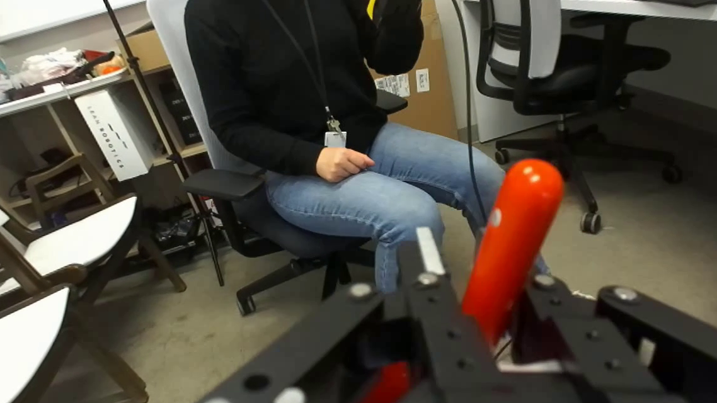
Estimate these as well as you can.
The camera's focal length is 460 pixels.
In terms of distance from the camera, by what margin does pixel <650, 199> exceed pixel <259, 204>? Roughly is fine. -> around 565 millimetres
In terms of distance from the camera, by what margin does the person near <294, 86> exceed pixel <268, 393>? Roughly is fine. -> around 900 millimetres
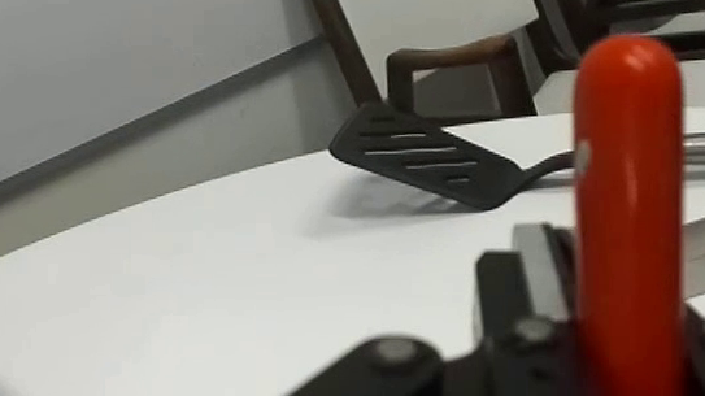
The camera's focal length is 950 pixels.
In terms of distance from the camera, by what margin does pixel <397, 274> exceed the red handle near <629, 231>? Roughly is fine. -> around 397 millimetres
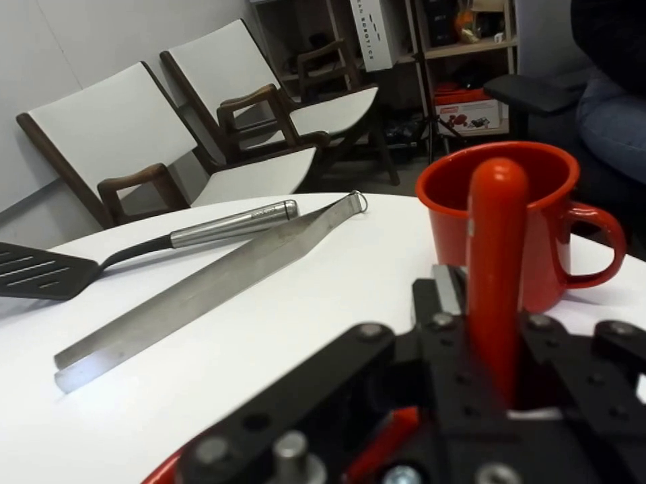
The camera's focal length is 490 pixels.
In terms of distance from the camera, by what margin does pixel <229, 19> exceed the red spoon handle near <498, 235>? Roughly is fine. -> around 2174 millimetres
